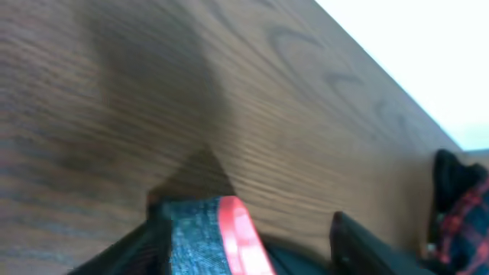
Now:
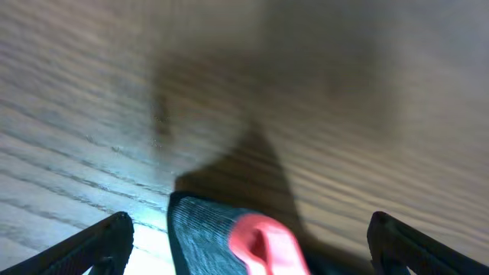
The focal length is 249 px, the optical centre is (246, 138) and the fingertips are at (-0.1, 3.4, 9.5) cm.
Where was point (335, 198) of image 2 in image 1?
[263, 196]
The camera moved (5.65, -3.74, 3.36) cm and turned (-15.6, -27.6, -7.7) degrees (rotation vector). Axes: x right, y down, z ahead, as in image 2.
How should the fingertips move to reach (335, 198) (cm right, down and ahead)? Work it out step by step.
Match in image 1: (263, 196)
Lens distortion: small
Without the rotation = (263, 196) rotated by (15.6, 27.6, 7.7) degrees = (391, 141)
Shift in y = 141 - 198 = -57 px
Pixels from centre = 141 - 138 = 3 px
Depth = (focal length * move down - pixels from centre * move ahead) / shift = (249 * (-3.74) - 3 * 3.36) / (-57) = (-931.26 - 10.08) / (-57) = -941.34 / (-57) = 16.5 cm
Right of the camera = (x - centre x) * depth / focal length = (335 - 246) * 16.5 / 249 = 5.9 cm
Down from the camera = (y - centre y) * depth / focal length = (198 - 138) * 16.5 / 249 = 4.0 cm
Offset = (right, down, depth) - fingertips = (5.9, 4.0, 16.5) - (-0.1, 3.4, 9.5) = (6.0, 0.6, 7.0) cm
Between the fingers? no
